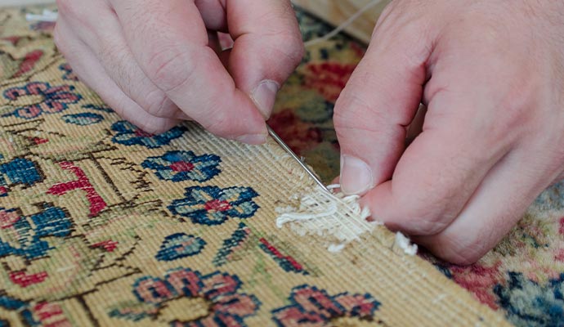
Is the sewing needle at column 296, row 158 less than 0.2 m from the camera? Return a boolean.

False

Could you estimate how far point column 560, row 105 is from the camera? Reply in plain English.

Point column 560, row 105 appears at a camera distance of 0.295 m.

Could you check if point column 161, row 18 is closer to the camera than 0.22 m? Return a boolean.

False

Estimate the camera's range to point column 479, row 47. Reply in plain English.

The picture puts point column 479, row 47 at a depth of 0.288 m.

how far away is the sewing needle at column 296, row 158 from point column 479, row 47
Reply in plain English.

The distance from point column 479, row 47 to the sewing needle at column 296, row 158 is 0.078 m.

